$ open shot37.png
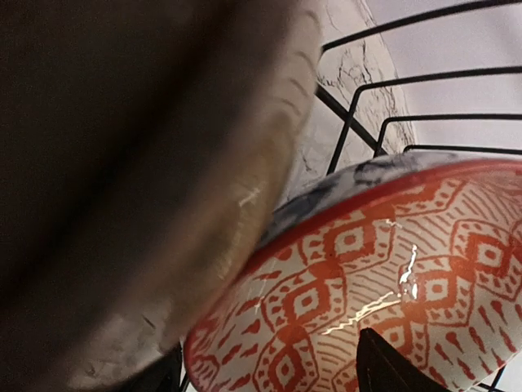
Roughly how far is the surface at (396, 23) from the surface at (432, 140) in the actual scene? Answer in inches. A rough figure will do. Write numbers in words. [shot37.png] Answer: Four inches.
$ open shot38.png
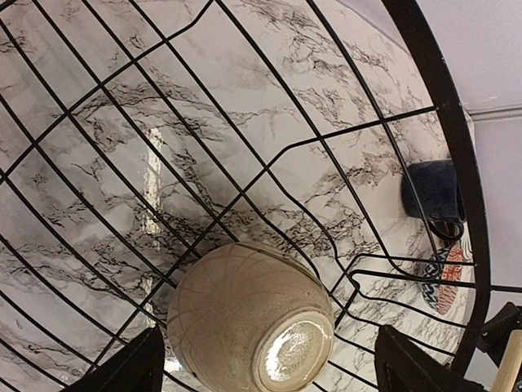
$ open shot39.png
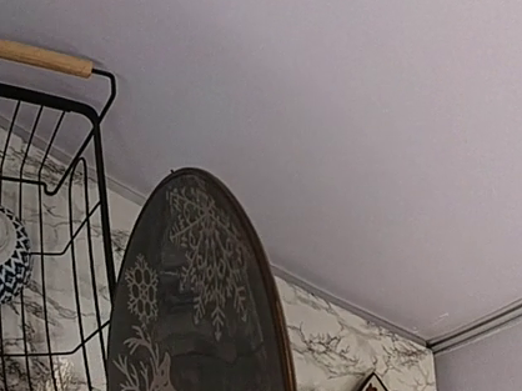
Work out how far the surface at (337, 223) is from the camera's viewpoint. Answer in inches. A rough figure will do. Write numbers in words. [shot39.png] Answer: Twenty-five inches.
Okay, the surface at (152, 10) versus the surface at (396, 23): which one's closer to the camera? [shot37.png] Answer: The surface at (152, 10).
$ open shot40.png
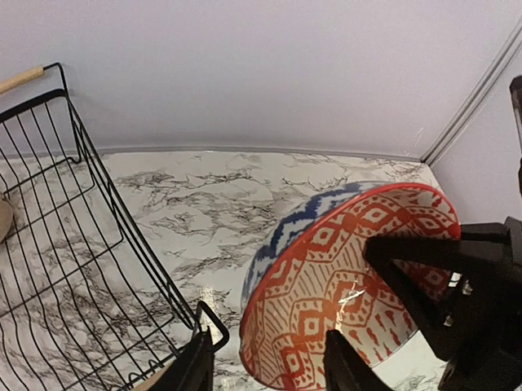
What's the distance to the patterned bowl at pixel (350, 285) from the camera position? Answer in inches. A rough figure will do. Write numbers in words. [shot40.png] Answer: Six inches.
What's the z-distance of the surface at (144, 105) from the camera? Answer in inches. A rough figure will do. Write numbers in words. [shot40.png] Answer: Seventeen inches.
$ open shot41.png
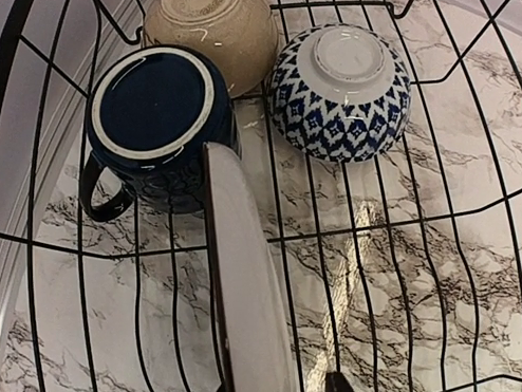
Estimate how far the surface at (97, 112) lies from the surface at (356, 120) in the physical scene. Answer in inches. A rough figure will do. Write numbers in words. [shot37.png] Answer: Five inches.
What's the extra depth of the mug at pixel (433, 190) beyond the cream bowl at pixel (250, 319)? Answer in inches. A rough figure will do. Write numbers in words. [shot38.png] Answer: Seven inches.
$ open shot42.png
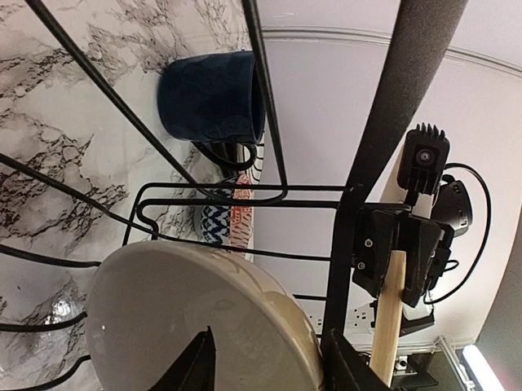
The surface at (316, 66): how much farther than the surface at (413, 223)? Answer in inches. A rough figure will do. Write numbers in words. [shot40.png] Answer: Twelve inches.
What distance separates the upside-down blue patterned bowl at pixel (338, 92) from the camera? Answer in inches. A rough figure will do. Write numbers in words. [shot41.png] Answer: Nine inches.
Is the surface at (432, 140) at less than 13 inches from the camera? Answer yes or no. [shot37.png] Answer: Yes.
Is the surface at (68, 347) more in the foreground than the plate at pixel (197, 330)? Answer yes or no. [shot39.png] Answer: No.
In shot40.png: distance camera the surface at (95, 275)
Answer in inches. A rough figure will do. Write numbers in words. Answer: Thirteen inches.
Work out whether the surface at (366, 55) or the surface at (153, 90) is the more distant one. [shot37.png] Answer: The surface at (366, 55).
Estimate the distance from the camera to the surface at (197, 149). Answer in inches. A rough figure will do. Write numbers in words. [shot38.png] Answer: Eight inches.
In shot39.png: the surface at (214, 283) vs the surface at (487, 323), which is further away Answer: The surface at (487, 323).
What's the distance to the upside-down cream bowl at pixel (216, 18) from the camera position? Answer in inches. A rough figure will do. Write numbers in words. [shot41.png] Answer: Nine inches.
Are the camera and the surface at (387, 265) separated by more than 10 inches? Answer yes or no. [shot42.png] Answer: No.
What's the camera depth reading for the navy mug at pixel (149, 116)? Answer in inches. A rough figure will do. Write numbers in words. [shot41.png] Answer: Seven inches.
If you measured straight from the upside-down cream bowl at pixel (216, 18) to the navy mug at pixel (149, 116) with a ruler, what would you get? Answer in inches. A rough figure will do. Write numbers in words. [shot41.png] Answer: Four inches.
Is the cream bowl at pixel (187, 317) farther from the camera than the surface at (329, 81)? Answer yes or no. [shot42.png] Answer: No.
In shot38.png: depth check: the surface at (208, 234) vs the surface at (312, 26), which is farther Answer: The surface at (312, 26).
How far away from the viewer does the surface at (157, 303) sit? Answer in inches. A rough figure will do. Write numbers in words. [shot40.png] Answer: Thirteen inches.
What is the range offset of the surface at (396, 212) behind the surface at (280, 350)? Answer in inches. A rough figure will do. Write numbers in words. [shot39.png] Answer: Twenty inches.
